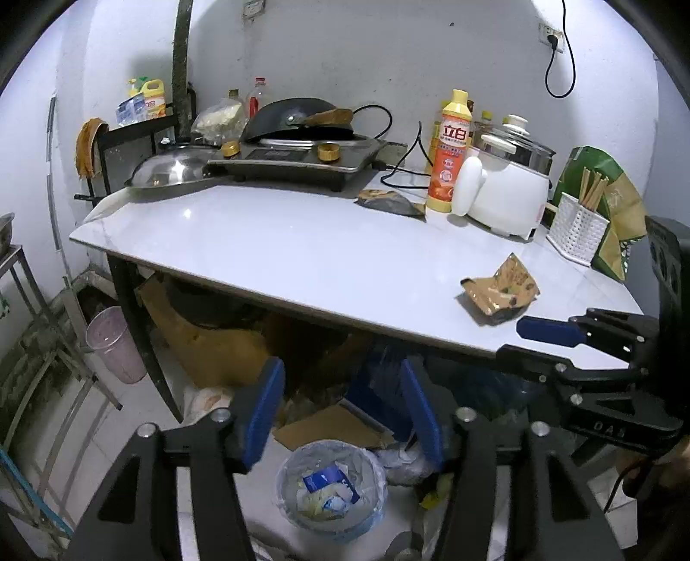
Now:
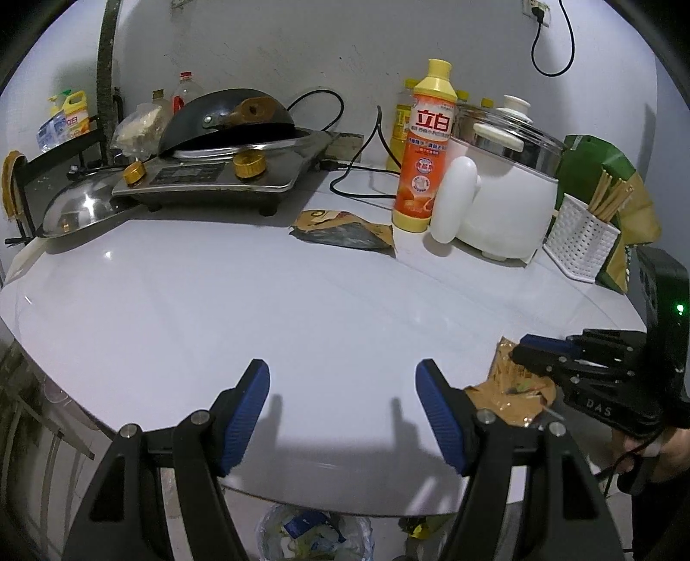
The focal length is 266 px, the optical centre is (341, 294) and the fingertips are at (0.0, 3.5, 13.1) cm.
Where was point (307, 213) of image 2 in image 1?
[366, 191]
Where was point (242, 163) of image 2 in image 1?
[324, 150]
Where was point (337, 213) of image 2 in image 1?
[388, 191]
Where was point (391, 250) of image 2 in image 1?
[423, 219]
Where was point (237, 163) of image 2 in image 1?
[321, 150]
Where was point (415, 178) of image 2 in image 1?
[442, 172]
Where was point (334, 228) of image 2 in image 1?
[384, 202]
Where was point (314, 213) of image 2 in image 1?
[371, 191]
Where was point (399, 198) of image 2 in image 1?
[431, 186]
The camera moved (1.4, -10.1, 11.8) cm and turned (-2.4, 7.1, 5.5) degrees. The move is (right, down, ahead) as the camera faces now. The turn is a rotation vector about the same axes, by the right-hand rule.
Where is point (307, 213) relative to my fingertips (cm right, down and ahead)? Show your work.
Same point in image 1: (366, 191)
Lens distortion: too large to triangulate
Depth ≈ 31.8 cm
Right of the camera ≈ -4.2 cm
Down from the camera ≈ -10.1 cm
Offset = (right, down, depth) - fingertips = (-4.2, -10.1, 31.8) - (0.0, 3.5, 13.1) = (-4.2, -13.6, 18.7) cm
Would the fingertips close on that exact spot? no
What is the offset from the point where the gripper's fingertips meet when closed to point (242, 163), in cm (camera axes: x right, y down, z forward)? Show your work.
Same point in image 1: (324, 150)
Lens distortion: too large to triangulate
Depth ≈ 26.3 cm
Right of the camera ≈ -11.3 cm
Down from the camera ≈ -15.0 cm
Offset = (right, down, depth) - fingertips = (-11.3, -15.0, 26.3) - (0.0, 3.5, 13.1) = (-11.3, -18.5, 13.2) cm
Would the fingertips close on that exact spot? no
